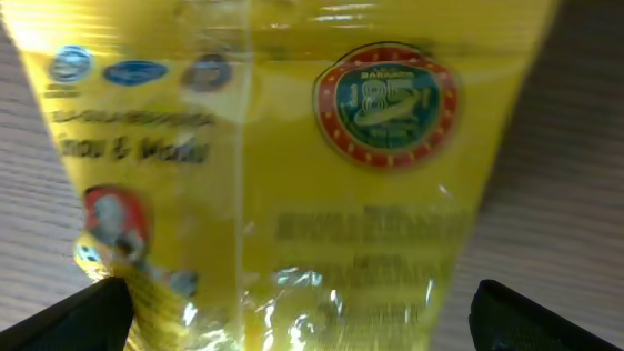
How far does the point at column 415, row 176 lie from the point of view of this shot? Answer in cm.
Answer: I'd say 7 centimetres.
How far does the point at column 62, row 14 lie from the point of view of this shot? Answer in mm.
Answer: 75 millimetres or so.
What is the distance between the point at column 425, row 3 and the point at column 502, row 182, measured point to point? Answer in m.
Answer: Around 0.06 metres, point to point.
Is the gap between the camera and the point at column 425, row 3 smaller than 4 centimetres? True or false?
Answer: false
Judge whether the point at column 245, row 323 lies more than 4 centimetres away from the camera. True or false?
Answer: true
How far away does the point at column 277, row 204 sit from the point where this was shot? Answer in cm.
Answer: Somewhere near 7 centimetres.
